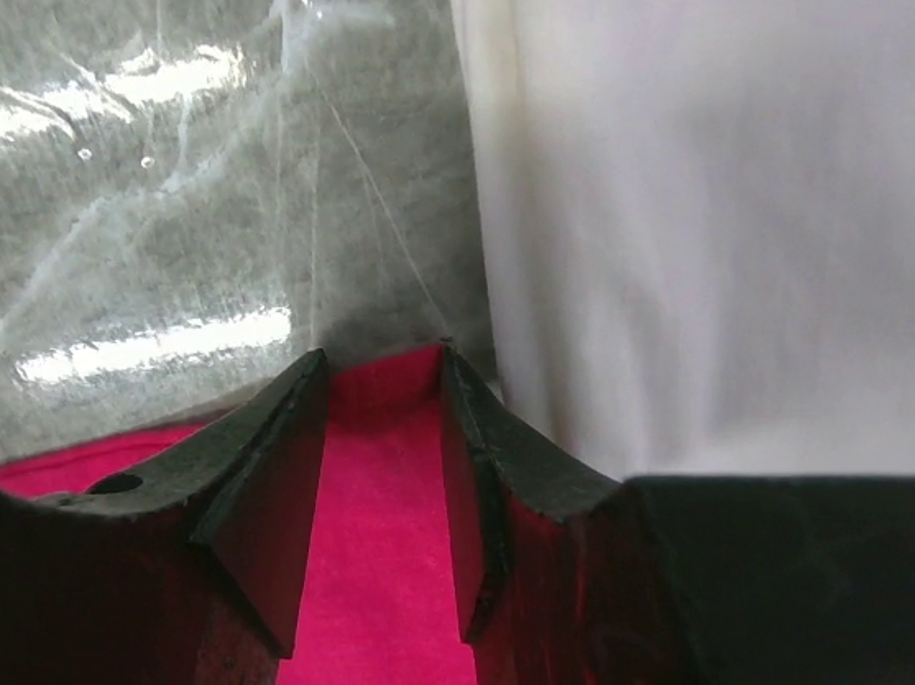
how far the red cloth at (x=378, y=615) from gripper fingers
[A] 37 mm [B] 168 mm [C] 78 mm
C
